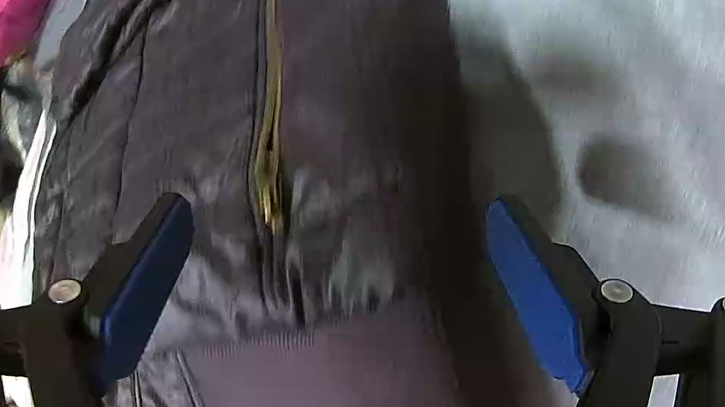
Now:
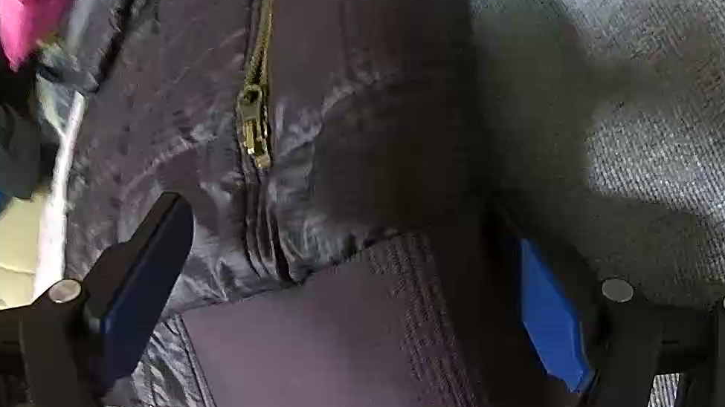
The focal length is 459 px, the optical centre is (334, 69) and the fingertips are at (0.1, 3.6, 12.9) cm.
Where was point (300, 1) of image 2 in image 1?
[311, 79]
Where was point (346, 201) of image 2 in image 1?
[367, 267]
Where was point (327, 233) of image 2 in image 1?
[348, 290]
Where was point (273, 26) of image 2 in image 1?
[282, 98]
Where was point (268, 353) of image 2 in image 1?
[279, 389]
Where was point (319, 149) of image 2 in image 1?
[339, 231]
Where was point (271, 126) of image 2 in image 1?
[288, 194]
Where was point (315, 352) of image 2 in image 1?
[326, 383]
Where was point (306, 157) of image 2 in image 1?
[328, 230]
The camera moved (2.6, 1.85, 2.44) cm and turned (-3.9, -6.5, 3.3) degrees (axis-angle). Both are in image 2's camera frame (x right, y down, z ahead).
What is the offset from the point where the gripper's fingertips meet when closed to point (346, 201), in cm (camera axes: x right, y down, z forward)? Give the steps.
In image 1: (367, 267)
Lens distortion: small
Corrected for the turn = (367, 267) rotated by (3.9, 6.5, -3.3) degrees = (429, 230)
Shift in x = 429 − 346 = 83 px
Pixels from centre = 429 − 334 = 95 px
Depth = (focal length × move right − pixels from centre × move ahead) / shift = (459 × 2.6 − 95 × 2.44) / 83 = (1193.4 − 231.8) / 83 = 961.6 / 83 = 11.6 cm
Right of the camera = (x − centre x) × depth / focal length = (346 − 334) × 11.6 / 459 = 0.3 cm
Down from the camera = (y − centre y) × depth / focal length = (201 − 69) × 11.6 / 459 = 3.3 cm
From the fingertips = (right, down, depth) − fingertips = (0.3, 3.3, 11.6) − (0.1, 3.6, 12.9) = (0.2, -0.3, -1.3) cm
Would the fingertips close on that exact spot? yes
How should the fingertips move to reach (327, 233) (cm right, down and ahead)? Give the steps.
In image 1: (348, 290)
Lens distortion: large, but it mostly cancels out here
Corrected for the turn = (348, 290) rotated by (3.9, 6.5, -3.3) degrees = (411, 252)
Shift in x = 411 − 327 = 84 px
Pixels from centre = 411 − 334 = 77 px
Depth = (focal length × move right − pixels from centre × move ahead) / shift = (459 × 2.6 − 77 × 2.44) / 84 = (1193.4 − 187.88) / 84 = 1005.52 / 84 = 12.0 cm
Right of the camera ≈ -0.2 cm
Down from the camera ≈ 4.5 cm
From the fingertips = (right, down, depth) − fingertips = (-0.2, 4.5, 12.0) − (0.1, 3.6, 12.9) = (-0.3, 0.9, -0.9) cm
Would the fingertips close on that exact spot? yes
